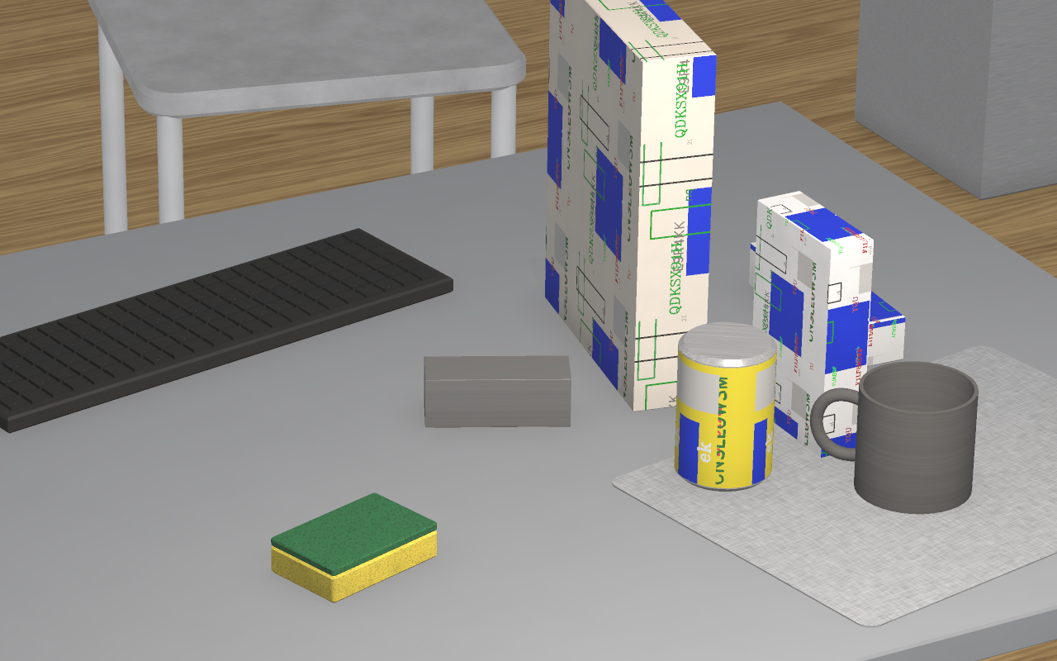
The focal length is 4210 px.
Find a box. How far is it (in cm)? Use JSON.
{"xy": [812, 311], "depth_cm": 318.2}
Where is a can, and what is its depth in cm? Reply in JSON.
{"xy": [725, 406], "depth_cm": 312.8}
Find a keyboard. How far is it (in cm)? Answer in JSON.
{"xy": [205, 324], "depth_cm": 338.0}
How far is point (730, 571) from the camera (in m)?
3.052
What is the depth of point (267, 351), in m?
3.375
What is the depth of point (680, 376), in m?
3.146
